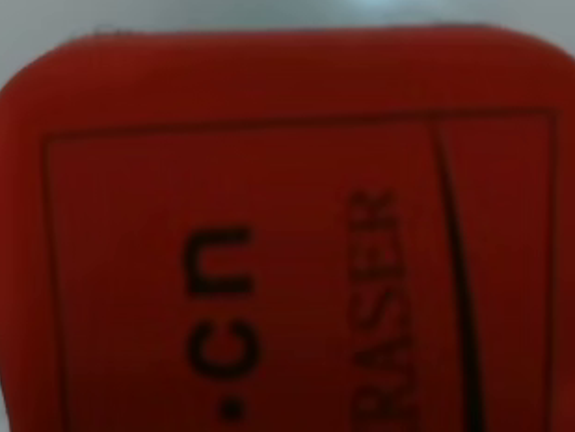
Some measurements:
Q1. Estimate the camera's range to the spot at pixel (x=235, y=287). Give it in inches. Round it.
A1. 3 in.

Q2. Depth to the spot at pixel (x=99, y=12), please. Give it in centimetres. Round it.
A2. 13 cm.

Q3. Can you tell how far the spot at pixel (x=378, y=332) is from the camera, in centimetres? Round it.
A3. 9 cm.

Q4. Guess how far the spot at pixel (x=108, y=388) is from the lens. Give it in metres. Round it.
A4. 0.09 m.

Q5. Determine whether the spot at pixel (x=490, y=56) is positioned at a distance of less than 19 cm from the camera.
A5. Yep.

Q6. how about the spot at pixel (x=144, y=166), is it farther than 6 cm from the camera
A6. Yep.

